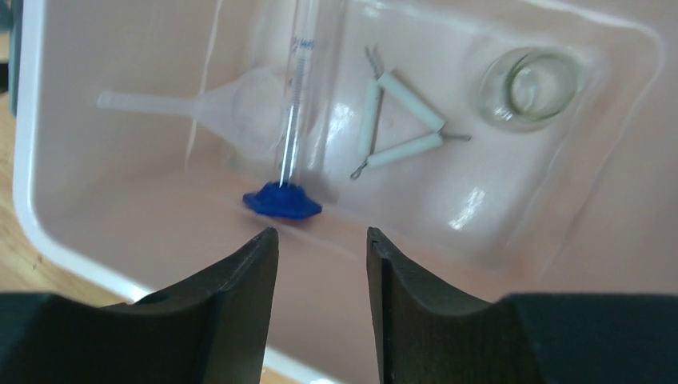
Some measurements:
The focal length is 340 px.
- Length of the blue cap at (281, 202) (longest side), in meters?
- 0.056 meters
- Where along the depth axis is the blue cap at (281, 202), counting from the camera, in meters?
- 0.247 meters
